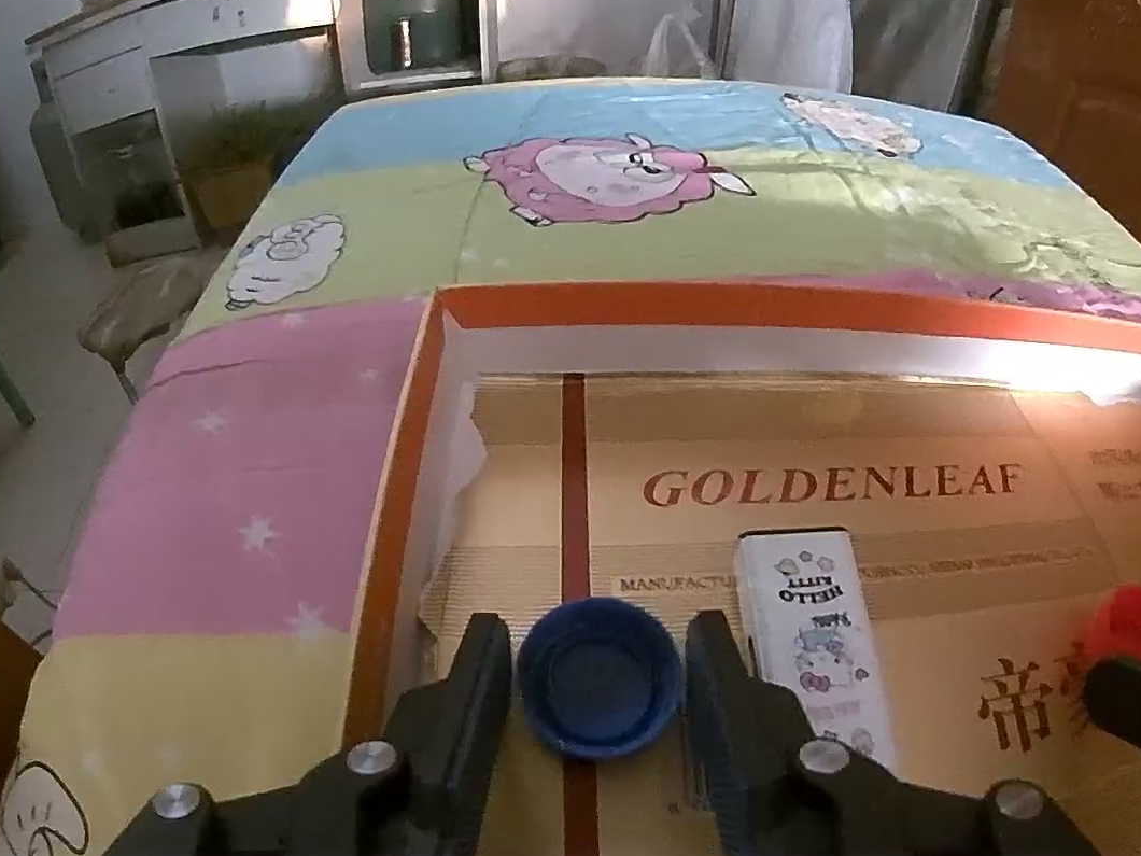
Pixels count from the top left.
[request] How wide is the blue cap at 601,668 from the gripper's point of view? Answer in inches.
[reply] 1.1 in
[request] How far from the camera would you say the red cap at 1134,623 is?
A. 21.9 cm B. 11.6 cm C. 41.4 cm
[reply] B
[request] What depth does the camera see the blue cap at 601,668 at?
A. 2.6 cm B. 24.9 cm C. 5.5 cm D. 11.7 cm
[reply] D
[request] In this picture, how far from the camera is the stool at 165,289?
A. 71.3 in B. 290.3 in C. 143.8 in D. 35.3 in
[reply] D
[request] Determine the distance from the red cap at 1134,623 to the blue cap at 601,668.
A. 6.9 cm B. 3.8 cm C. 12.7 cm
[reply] C
